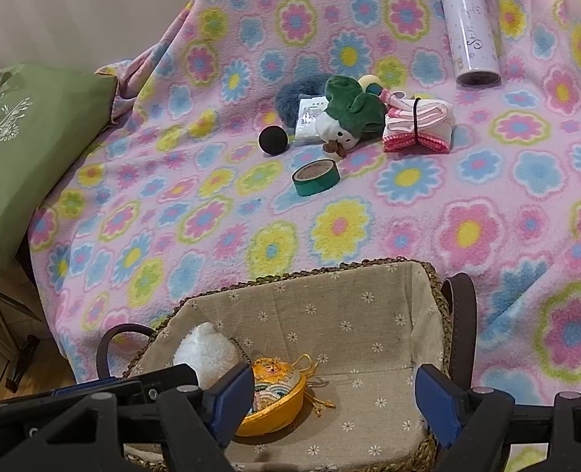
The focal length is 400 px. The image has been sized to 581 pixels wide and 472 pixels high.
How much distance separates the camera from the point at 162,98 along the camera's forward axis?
66.5 centimetres

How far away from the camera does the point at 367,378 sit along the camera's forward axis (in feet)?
1.027

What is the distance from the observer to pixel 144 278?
418mm

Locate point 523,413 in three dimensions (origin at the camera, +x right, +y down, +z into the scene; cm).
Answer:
(5.3, 4.0, 7.3)

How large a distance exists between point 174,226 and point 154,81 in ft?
1.128

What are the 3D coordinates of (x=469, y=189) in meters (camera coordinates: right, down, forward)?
(0.152, -0.043, 0.317)

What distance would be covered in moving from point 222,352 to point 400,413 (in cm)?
14.5

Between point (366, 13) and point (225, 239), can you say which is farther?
point (366, 13)

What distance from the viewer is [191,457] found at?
6.1 cm

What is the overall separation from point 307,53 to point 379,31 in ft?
0.366

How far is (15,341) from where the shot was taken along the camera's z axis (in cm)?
136.9

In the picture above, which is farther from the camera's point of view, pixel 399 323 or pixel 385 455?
pixel 399 323

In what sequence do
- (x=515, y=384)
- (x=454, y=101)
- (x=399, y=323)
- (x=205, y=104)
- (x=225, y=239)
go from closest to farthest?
(x=515, y=384) → (x=399, y=323) → (x=225, y=239) → (x=454, y=101) → (x=205, y=104)

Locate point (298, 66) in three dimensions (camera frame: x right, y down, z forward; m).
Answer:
(0.006, -0.260, 0.570)

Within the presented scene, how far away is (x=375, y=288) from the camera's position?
0.302 meters

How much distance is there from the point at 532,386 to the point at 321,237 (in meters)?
0.213

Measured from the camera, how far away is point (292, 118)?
528 mm

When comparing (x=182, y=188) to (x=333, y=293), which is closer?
(x=333, y=293)

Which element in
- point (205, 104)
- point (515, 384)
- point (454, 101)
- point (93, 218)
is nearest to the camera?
point (515, 384)

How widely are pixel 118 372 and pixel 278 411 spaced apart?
9.60 inches

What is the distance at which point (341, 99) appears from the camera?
427 millimetres

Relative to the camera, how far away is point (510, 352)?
0.816ft

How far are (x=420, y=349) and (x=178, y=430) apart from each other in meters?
0.233
